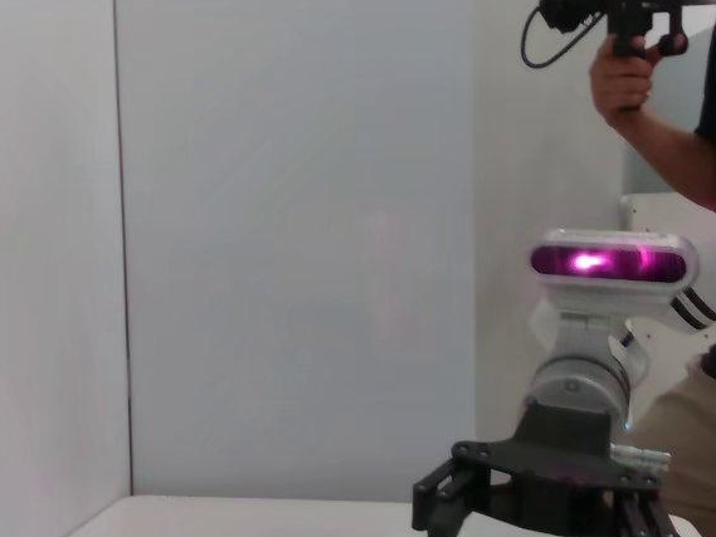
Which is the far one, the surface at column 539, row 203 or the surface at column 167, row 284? The surface at column 539, row 203 is deeper.
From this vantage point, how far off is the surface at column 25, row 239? That's 66.4 cm.
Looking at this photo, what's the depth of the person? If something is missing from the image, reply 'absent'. 90.6 cm from the camera.
